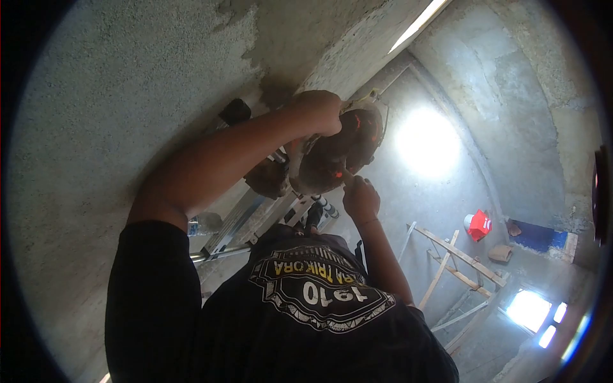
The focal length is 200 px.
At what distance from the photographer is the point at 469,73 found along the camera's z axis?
4.369ft

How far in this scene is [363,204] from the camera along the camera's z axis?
445mm

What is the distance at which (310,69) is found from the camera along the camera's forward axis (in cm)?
41.3

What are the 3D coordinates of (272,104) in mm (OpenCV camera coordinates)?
(-80, -214, 426)

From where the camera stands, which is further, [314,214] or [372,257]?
[314,214]

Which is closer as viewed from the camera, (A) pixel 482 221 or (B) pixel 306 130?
(B) pixel 306 130

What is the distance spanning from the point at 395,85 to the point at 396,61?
0.32 meters

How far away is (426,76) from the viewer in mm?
1850

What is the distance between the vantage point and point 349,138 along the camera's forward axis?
0.55m

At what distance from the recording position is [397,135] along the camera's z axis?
2154 mm

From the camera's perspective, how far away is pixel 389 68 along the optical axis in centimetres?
182.4

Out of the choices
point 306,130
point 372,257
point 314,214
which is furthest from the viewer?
point 314,214

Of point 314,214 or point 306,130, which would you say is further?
point 314,214

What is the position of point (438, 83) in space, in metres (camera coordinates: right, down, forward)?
(1.708, -1.448, 1.811)

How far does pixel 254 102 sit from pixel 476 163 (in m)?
2.99

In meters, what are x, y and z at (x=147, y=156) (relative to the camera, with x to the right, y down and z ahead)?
(-0.199, -0.049, 0.183)

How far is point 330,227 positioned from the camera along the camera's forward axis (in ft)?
6.48

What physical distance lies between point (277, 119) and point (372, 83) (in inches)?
84.85

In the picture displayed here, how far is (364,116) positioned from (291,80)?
22.6 centimetres

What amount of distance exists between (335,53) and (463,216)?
2818 millimetres

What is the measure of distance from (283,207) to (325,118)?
591 mm

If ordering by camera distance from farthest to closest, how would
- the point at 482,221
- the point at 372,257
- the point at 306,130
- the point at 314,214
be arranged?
the point at 482,221, the point at 314,214, the point at 372,257, the point at 306,130

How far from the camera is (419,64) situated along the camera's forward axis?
1.80 meters
